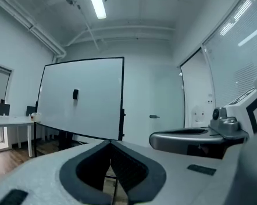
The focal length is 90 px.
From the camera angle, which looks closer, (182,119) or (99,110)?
(99,110)

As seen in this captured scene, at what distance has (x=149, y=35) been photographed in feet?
7.09

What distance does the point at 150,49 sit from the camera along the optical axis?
230.4 centimetres

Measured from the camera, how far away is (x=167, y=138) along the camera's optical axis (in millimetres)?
118

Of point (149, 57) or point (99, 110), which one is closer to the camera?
point (99, 110)

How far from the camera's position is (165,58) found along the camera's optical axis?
7.456 feet

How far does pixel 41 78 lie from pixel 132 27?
2.95 m

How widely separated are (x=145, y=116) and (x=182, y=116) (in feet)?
3.04

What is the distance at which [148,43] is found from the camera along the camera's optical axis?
7.632ft

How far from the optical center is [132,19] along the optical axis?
1.83 m

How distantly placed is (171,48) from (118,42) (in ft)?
5.22

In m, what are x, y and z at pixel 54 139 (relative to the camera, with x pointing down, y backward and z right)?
(1.201, -1.982, -2.178)

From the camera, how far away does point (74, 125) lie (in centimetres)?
80.0

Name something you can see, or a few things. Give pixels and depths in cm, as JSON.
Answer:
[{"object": "eraser", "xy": [75, 93], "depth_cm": 80.5}]

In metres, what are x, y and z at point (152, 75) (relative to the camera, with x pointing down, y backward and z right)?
(-0.671, -2.202, 0.612)

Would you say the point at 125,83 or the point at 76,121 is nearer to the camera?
the point at 76,121

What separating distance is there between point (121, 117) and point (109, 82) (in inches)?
14.56

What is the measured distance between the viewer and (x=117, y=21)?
1.87 meters
